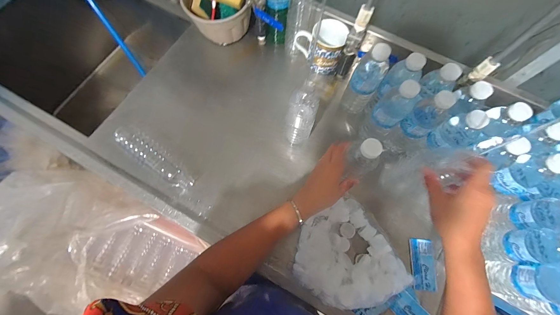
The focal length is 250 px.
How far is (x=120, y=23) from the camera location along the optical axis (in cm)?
93.4

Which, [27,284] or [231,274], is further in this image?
[27,284]

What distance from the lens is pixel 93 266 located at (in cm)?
80.4

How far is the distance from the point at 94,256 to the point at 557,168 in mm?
1186

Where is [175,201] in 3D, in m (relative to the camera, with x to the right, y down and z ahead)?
(-0.237, 0.099, 0.559)

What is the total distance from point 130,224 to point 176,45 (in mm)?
508

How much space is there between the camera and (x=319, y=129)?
625 mm

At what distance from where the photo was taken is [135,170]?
54.7 cm

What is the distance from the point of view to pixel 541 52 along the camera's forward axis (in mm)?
509

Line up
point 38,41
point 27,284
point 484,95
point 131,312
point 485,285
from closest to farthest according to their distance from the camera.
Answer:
point 131,312
point 485,285
point 484,95
point 27,284
point 38,41

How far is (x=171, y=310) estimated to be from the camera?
280 mm

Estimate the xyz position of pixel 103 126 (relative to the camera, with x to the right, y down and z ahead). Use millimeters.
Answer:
(-439, -76, 613)

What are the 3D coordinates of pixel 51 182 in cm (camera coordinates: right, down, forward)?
(-60.5, 6.7, 65.3)

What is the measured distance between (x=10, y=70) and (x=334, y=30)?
98.8 cm

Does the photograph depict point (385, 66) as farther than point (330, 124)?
No

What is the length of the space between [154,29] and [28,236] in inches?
34.92

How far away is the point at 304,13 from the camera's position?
60.3cm

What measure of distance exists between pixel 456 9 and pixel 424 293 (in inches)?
24.30

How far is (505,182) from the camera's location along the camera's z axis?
45.4cm

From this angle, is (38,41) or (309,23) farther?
(38,41)

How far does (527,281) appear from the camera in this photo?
1.410 ft

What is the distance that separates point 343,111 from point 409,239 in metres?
0.33

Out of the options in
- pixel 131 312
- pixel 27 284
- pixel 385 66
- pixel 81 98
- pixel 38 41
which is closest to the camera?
pixel 131 312
